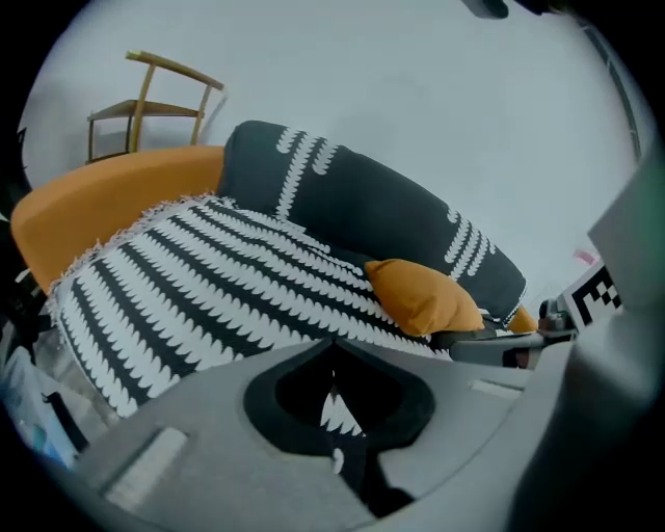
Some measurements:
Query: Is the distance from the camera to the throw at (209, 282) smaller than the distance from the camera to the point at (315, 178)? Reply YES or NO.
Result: YES
